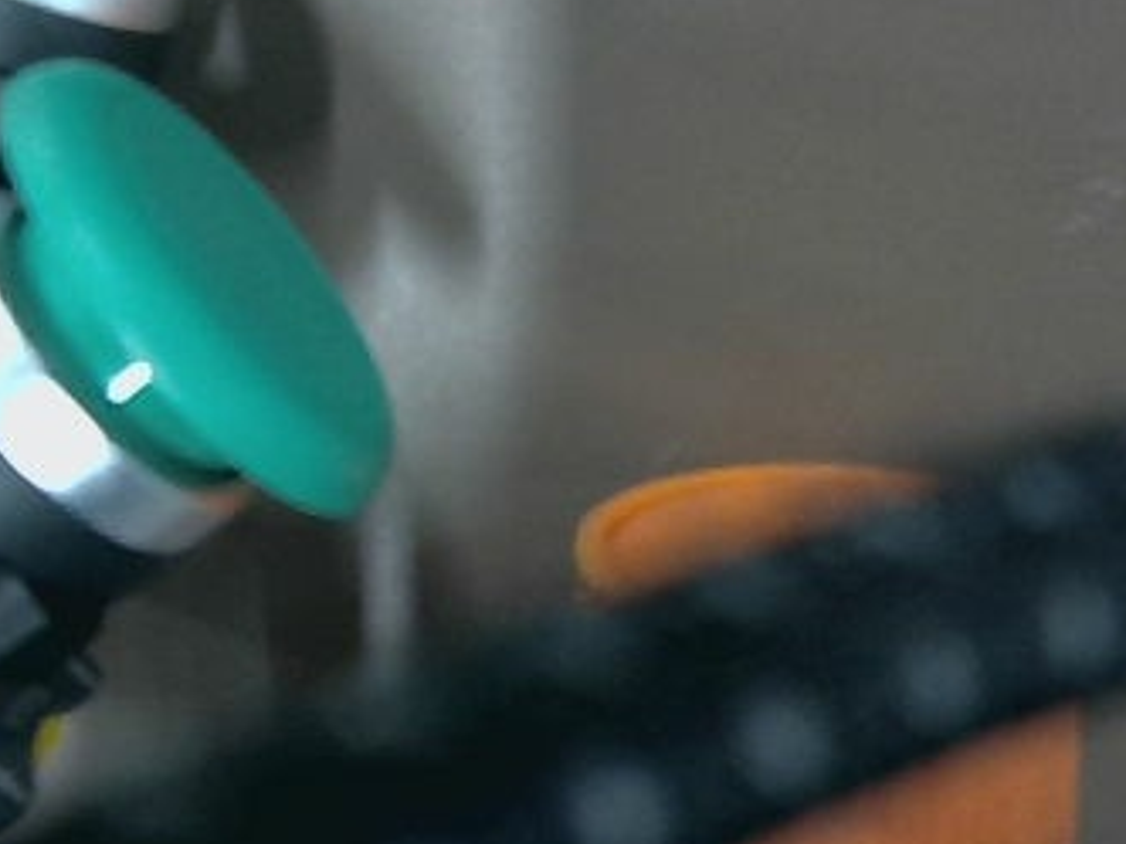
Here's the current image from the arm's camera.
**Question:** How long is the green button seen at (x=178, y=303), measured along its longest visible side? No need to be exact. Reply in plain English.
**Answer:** Around 4 cm, longest side.

